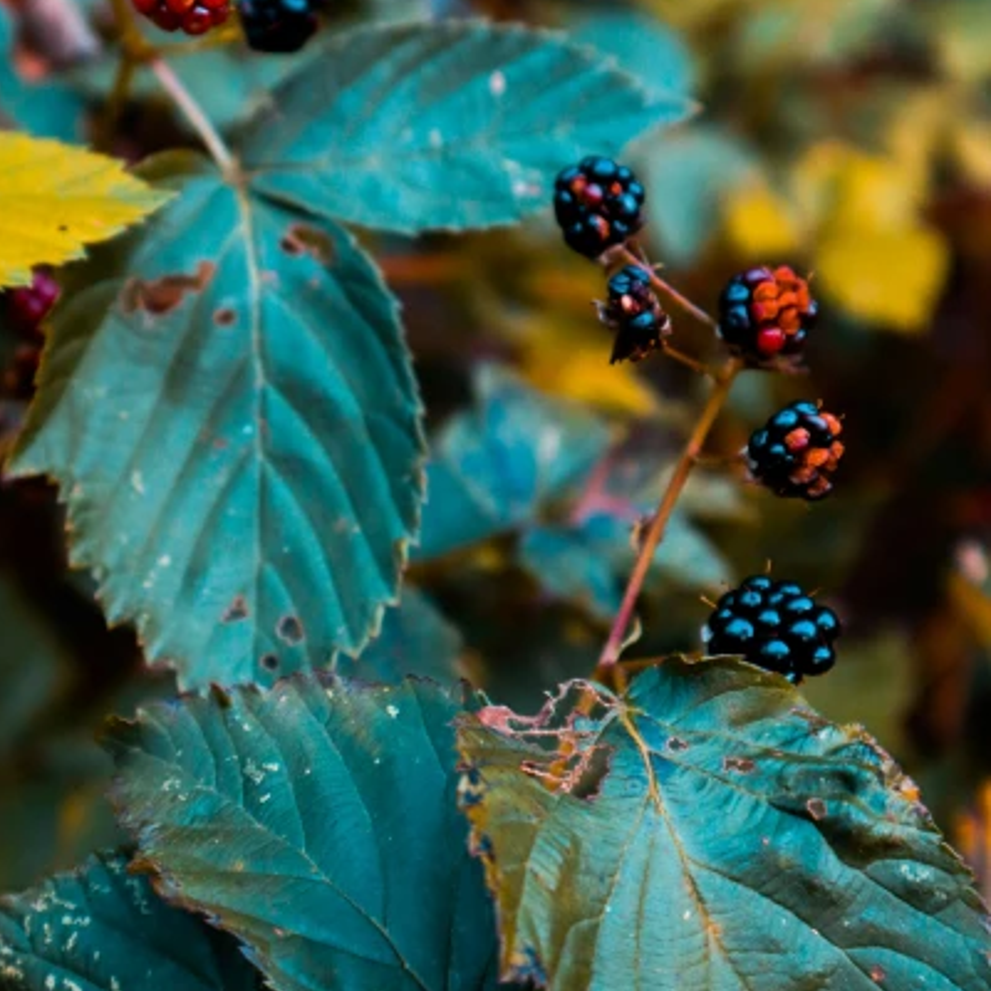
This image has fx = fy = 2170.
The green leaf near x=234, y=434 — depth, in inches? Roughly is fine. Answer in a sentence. The camera sees the green leaf near x=234, y=434 at a depth of 12 inches.
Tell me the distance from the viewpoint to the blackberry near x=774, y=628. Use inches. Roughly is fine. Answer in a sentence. The camera sees the blackberry near x=774, y=628 at a depth of 11 inches.
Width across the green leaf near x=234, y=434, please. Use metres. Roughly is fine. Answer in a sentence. The span of the green leaf near x=234, y=434 from edge to edge is 0.06 metres.
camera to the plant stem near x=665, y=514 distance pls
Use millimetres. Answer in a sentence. From where the picture was taken, the plant stem near x=665, y=514 is about 285 millimetres away.
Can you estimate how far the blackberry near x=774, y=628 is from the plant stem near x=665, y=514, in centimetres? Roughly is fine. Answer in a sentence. The straight-line distance between the plant stem near x=665, y=514 and the blackberry near x=774, y=628 is 2 centimetres.
